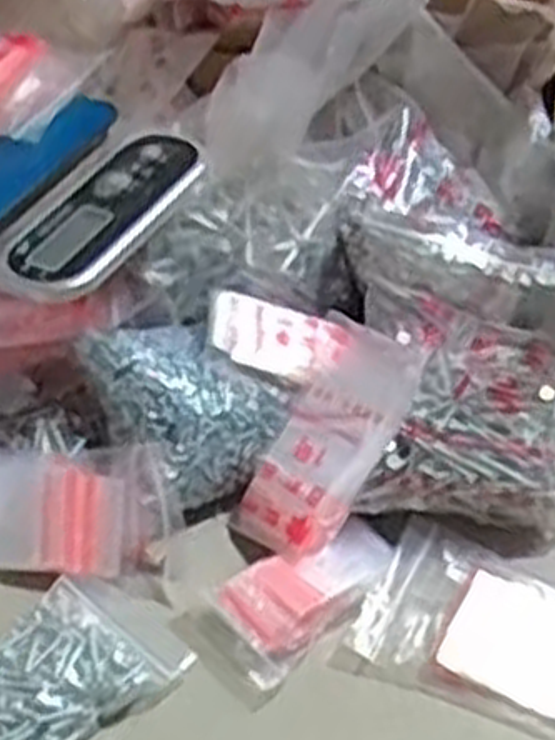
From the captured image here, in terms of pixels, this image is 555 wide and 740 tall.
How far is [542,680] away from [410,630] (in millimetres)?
69

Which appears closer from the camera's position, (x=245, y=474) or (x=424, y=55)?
(x=245, y=474)

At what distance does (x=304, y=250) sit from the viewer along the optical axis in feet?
2.39

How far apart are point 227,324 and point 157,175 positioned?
0.09m

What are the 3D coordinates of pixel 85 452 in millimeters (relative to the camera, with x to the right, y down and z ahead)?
(-104, 45, 690)

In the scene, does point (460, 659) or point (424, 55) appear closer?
point (460, 659)

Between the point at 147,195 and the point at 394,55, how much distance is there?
0.20 metres

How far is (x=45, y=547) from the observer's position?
665mm

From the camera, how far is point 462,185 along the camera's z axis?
755 millimetres

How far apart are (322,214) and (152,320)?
0.12 metres

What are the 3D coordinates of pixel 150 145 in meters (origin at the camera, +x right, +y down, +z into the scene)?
(-0.070, -0.124, 0.720)

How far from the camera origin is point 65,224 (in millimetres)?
669

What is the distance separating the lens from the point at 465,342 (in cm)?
69.0

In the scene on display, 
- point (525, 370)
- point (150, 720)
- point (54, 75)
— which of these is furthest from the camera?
point (54, 75)

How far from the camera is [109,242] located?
659mm

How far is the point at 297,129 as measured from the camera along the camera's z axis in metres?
0.71

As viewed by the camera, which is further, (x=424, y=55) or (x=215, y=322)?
(x=424, y=55)

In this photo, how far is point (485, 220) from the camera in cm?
74.7

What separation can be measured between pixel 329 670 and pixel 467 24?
15.46 inches

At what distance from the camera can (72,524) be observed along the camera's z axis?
66.3cm

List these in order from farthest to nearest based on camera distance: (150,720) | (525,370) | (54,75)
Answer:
(54,75) → (525,370) → (150,720)

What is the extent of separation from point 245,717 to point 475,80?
0.41 m

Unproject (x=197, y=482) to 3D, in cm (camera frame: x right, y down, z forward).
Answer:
(-4.2, 6.0, 67.4)
